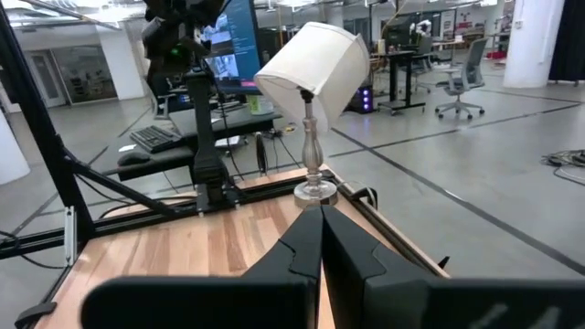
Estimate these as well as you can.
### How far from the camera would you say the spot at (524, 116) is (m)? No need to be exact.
4.5

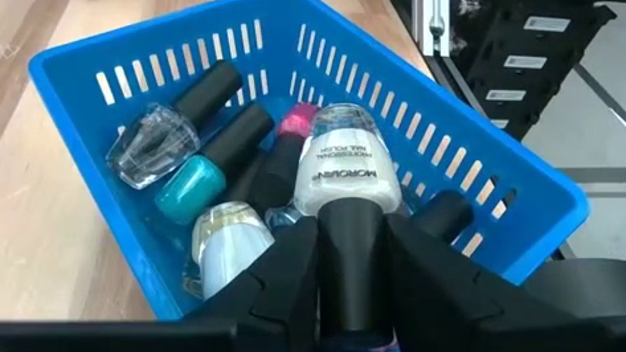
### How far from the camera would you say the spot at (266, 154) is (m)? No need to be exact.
0.2

